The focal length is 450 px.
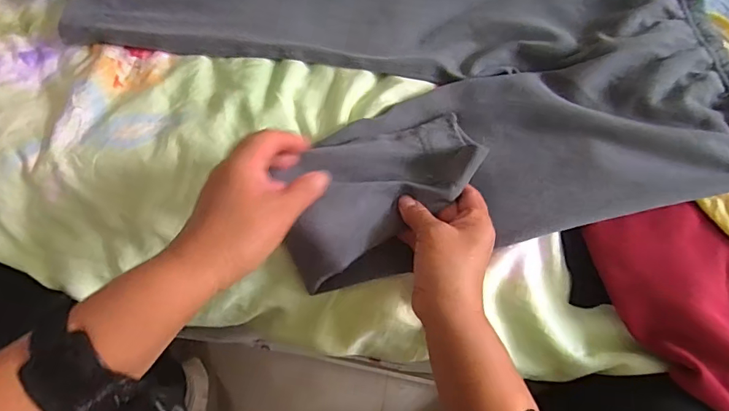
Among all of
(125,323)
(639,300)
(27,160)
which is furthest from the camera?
(27,160)

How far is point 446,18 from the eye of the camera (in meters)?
0.511

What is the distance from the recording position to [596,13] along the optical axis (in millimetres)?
480

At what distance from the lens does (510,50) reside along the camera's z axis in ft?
1.574

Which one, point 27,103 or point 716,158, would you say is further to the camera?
point 27,103

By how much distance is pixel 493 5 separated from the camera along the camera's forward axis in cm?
51.0

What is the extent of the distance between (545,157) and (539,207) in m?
0.049

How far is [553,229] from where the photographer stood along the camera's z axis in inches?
16.07

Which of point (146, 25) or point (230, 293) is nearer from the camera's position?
point (230, 293)

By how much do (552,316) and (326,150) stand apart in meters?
0.251

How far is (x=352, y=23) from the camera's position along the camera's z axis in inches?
19.96

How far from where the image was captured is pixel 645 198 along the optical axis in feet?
1.293

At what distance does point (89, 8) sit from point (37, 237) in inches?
9.87

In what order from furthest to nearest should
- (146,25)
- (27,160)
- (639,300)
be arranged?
(146,25)
(27,160)
(639,300)

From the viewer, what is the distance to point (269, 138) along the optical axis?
342 millimetres

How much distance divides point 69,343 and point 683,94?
20.28 inches

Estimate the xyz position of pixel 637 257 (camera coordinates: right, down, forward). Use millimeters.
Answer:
(233, 43, 389)

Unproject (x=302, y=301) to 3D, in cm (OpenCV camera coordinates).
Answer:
(-5.7, 8.7, 42.3)

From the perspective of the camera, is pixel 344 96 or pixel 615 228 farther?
pixel 344 96

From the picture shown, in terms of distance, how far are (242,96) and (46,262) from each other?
0.815 feet

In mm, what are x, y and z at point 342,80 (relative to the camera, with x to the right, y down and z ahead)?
(-24, -133, 475)

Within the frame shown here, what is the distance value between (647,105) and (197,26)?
46.5 centimetres

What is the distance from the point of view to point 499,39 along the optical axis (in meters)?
0.489
